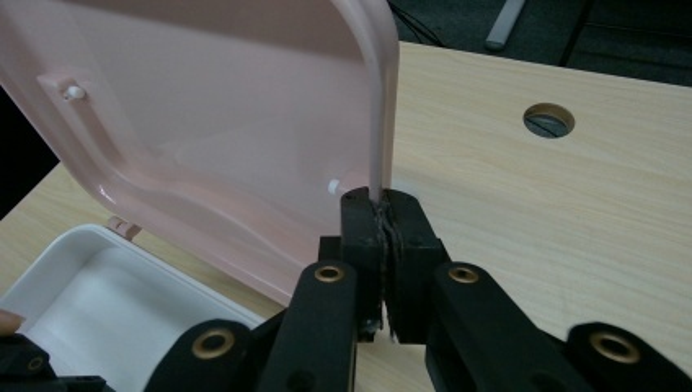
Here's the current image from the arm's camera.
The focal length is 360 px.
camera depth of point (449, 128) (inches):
15
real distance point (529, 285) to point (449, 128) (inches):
7
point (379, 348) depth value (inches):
11
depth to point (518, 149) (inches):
14
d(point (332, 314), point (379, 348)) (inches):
10
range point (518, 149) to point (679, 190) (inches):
5
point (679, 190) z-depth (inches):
12
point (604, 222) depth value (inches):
12
